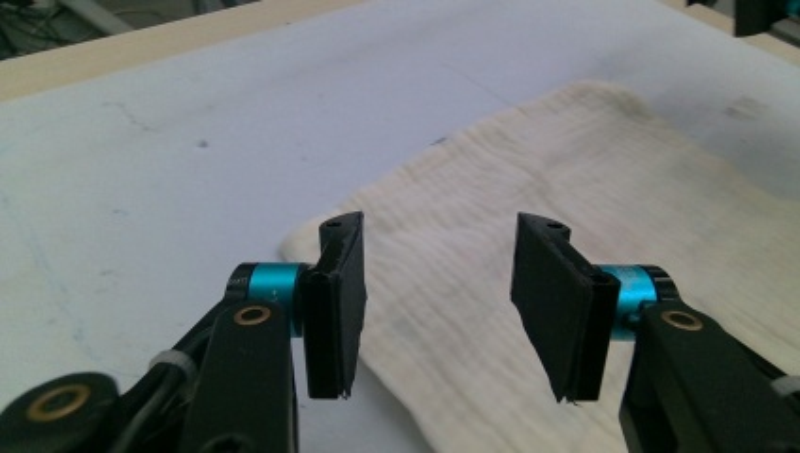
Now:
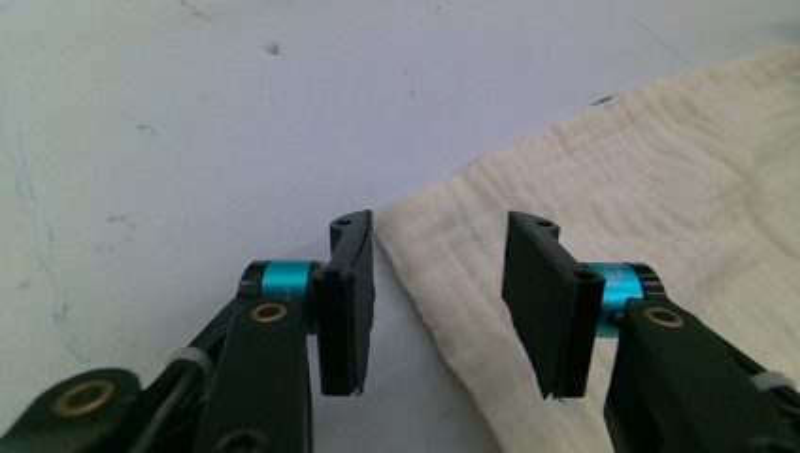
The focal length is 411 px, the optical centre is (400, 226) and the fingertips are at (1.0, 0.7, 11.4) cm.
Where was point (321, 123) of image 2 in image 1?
[241, 189]
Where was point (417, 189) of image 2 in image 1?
[308, 220]
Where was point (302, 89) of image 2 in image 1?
[226, 168]
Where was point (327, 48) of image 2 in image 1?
[241, 136]
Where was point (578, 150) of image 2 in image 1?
[421, 177]
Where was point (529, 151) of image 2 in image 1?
[385, 184]
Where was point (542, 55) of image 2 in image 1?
[396, 115]
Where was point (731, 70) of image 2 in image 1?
[536, 104]
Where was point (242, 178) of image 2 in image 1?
[190, 234]
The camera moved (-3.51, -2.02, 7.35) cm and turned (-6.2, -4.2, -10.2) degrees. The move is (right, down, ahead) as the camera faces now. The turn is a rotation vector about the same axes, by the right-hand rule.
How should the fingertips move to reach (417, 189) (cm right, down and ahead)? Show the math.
Same point in image 1: (308, 220)
Lens distortion: small
Without the rotation = (308, 220) rotated by (6.2, 4.2, 10.2) degrees = (345, 162)
Parallax in x = 345 - 417 = -72 px
Pixels from centre = 345 - 400 = -55 px
Depth = (focal length * move right - pixels from centre * move ahead) / parallax = (411 * (-3.51) - (-55) * 7.35) / (-72) = (-1442.61 - (-404.25)) / (-72) = -1038.36 / (-72) = 14.4 cm
Right of the camera = (x - centre x) * depth / focal length = (417 - 400) * 14.4 / 411 = 0.6 cm
Down from the camera = (y - centre y) * depth / focal length = (189 - 226) * 14.4 / 411 = -1.3 cm
From the fingertips = (right, down, depth) - fingertips = (0.6, -1.3, 14.4) - (1.0, 0.7, 11.4) = (-0.4, -2.0, 3.0) cm
If I closed now, would that point be between the fingertips? no
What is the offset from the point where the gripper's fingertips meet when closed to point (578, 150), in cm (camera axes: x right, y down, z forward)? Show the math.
Same point in image 1: (421, 177)
Lens distortion: small
Without the rotation = (421, 177) rotated by (6.2, 4.2, 10.2) degrees = (465, 138)
Parallax in x = 465 - 578 = -113 px
Pixels from centre = 465 - 400 = 65 px
Depth = (focal length * move right - pixels from centre * move ahead) / parallax = (411 * (-3.51) - 65 * 7.35) / (-113) = (-1442.61 - 477.75) / (-113) = -1920.36 / (-113) = 17.0 cm
Right of the camera = (x - centre x) * depth / focal length = (578 - 400) * 17.0 / 411 = 7.4 cm
Down from the camera = (y - centre y) * depth / focal length = (150 - 226) * 17.0 / 411 = -3.1 cm
From the fingertips = (right, down, depth) - fingertips = (7.4, -3.1, 17.0) - (1.0, 0.7, 11.4) = (6.4, -3.8, 5.6) cm
If I closed now, would that point be between the fingertips? no
